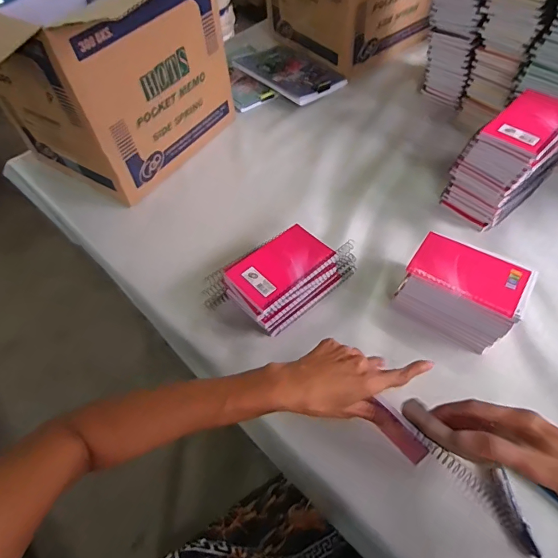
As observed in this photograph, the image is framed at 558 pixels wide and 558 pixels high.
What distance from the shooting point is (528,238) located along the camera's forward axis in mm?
621

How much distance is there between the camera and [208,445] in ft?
4.402

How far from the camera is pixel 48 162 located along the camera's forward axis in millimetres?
796

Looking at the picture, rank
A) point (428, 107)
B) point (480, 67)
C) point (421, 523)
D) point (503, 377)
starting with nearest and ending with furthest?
point (421, 523) → point (503, 377) → point (480, 67) → point (428, 107)

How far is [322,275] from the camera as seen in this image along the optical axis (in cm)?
54.4

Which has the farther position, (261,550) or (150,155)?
(150,155)

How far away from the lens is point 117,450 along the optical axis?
38.6cm

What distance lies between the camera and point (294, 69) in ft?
3.067

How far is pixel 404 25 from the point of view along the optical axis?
0.925 metres

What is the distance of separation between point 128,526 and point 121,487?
0.122 metres

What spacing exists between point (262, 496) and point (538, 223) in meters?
0.594

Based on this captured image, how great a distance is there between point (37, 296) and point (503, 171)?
5.593ft

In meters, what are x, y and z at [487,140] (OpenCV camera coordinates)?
(0.289, -0.192, 0.563)

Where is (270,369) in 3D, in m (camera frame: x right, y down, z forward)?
(-0.008, 0.090, 0.404)

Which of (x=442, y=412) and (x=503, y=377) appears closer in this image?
(x=442, y=412)

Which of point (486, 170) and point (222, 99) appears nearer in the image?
point (486, 170)

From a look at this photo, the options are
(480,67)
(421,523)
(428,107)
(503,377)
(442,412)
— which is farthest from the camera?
(428,107)

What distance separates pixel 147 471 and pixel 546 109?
1426mm

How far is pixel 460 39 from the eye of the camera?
0.748m

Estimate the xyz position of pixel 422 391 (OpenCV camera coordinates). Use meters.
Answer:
(0.184, 0.145, 0.522)

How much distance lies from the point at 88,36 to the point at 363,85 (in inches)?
22.97

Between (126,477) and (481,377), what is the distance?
122.6 centimetres

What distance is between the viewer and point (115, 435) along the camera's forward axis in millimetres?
388
